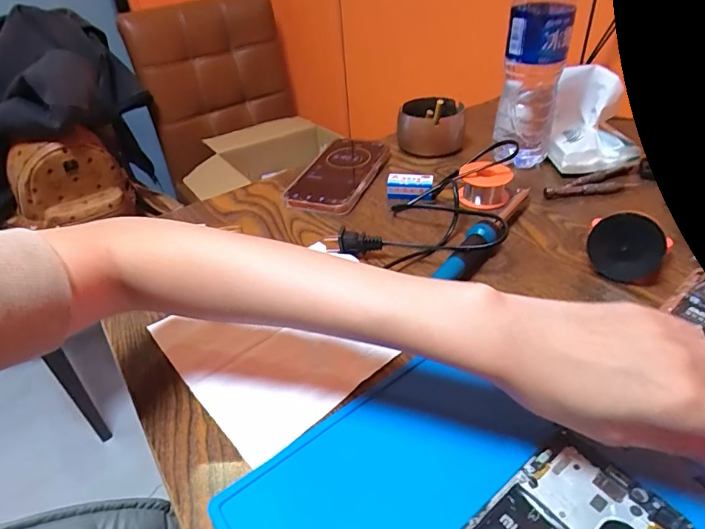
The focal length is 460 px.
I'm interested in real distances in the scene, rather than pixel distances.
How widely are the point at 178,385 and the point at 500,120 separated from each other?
43.7 cm

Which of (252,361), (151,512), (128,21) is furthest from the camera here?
(128,21)

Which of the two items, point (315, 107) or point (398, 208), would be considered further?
point (315, 107)

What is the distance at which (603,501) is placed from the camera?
0.236m

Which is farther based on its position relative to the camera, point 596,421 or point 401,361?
point 401,361

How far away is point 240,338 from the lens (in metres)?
0.353

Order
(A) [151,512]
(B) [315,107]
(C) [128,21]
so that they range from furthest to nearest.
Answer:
(B) [315,107] → (C) [128,21] → (A) [151,512]

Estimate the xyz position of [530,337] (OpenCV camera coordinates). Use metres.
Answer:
(0.088, 0.036, 0.226)

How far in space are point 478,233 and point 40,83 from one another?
0.999 meters

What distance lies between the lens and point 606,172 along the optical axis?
51.4 cm

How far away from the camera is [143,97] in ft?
3.554

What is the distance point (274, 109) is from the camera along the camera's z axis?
1368 mm

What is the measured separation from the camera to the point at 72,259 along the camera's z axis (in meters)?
0.253

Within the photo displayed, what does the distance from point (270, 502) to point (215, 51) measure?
1.227 m

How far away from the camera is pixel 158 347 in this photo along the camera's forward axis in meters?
0.355

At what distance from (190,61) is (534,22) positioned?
39.93 inches

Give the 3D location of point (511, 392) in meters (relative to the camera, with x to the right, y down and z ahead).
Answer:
(0.082, 0.066, 0.236)

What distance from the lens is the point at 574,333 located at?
22.7 cm

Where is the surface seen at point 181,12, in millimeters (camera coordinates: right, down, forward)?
(-428, -628, 1150)

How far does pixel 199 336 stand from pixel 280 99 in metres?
1.153

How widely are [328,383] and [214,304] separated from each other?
0.317 ft

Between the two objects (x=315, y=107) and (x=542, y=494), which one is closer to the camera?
(x=542, y=494)

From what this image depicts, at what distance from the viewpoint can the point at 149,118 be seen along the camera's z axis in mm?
1201
